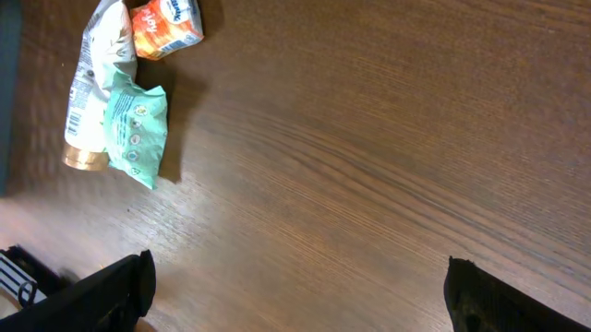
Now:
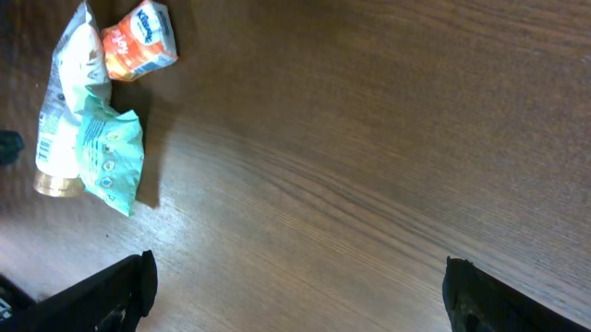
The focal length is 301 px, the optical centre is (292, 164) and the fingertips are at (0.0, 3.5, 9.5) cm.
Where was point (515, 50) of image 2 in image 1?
[531, 29]
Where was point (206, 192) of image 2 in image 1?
[227, 166]
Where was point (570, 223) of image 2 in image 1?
[578, 194]
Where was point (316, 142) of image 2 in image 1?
[336, 117]
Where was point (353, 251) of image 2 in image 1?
[369, 222]
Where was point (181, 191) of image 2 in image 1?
[202, 166]
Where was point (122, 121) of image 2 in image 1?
[150, 96]
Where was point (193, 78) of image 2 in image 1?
[217, 57]
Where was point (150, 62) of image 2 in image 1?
[178, 40]
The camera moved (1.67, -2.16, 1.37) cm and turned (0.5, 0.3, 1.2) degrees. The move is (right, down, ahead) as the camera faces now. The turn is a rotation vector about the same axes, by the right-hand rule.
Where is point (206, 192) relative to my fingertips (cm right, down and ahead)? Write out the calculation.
Same point in image 1: (227, 166)
Lens distortion: small
With the camera's turn undone = (227, 166) rotated by (-0.5, -0.3, -1.2) degrees = (225, 170)
Parallax in y = 170 − 192 = -22 px
Pixels from centre = 170 − 164 = 6 px
Depth = (focal length × move down − pixels from centre × move ahead) / parallax = (301 × (-2.16) − 6 × 1.37) / (-22) = (-650.16 − 8.22) / (-22) = -658.38 / (-22) = 29.9 cm
Right of the camera = (x − centre x) × depth / focal length = (206 − 292) × 29.9 / 301 = -8.5 cm
Down from the camera = (y − centre y) × depth / focal length = (192 − 164) × 29.9 / 301 = 2.8 cm
Offset = (right, down, depth) − fingertips = (-8.5, 2.8, 29.9) − (0.0, 3.5, 9.5) = (-8.5, -0.7, 20.4) cm
Would the fingertips close on that exact spot? no
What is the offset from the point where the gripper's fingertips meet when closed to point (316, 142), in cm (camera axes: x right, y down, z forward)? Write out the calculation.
Same point in image 1: (336, 117)
Lens distortion: small
With the camera's turn undone = (336, 117) rotated by (-0.5, -0.3, -1.2) degrees = (333, 119)
Parallax in y = 119 − 142 = -23 px
Pixels from centre = 119 − 164 = -45 px
Depth = (focal length × move down − pixels from centre × move ahead) / parallax = (301 × (-2.16) − (-45) × 1.37) / (-23) = (-650.16 − (-61.65)) / (-23) = -588.51 / (-23) = 25.6 cm
Right of the camera = (x − centre x) × depth / focal length = (316 − 292) × 25.6 / 301 = 2.0 cm
Down from the camera = (y − centre y) × depth / focal length = (142 − 164) × 25.6 / 301 = -1.9 cm
Offset = (right, down, depth) − fingertips = (2.0, -1.9, 25.6) − (0.0, 3.5, 9.5) = (2.0, -5.4, 16.1) cm
Would the fingertips close on that exact spot? no
